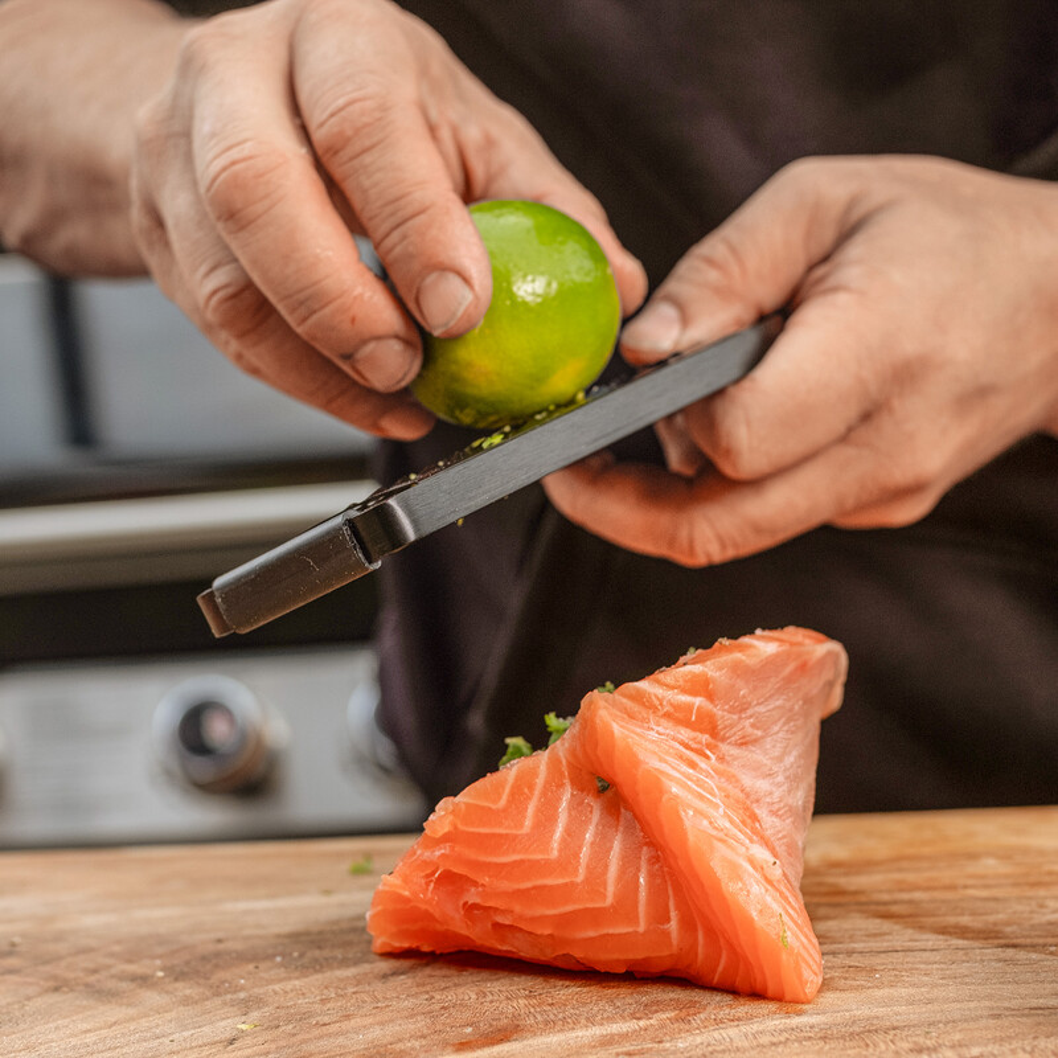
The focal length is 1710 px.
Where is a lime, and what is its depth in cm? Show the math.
Pixel: (525, 323)
Endpoints: (472, 426), (575, 222)
Size in pixels = sqrt((575 - 472)**2 + (426 - 222)**2) = 229 px
Physical size ~ 5.3 cm
Distance = focal length * physical size / size in pixels = 1710 * 5.3 / 229 = 39.6 cm
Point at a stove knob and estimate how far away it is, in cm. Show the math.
Pixel: (216, 735)
Endpoints: (160, 701), (273, 770)
Size in pixels = sqrt((273 - 160)**2 + (770 - 701)**2) = 132 px
Physical size ~ 5.6 cm
Distance = focal length * physical size / size in pixels = 1710 * 5.6 / 132 = 72.5 cm
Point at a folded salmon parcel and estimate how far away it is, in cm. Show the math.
Pixel: (642, 831)
Endpoints: (376, 950), (840, 700)
Size in pixels = sqrt((840 - 376)**2 + (950 - 700)**2) = 527 px
Physical size ~ 11.8 cm
Distance = focal length * physical size / size in pixels = 1710 * 11.8 / 527 = 38.3 cm
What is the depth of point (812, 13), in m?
0.566
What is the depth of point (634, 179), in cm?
58.8
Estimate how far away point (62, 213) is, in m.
0.562
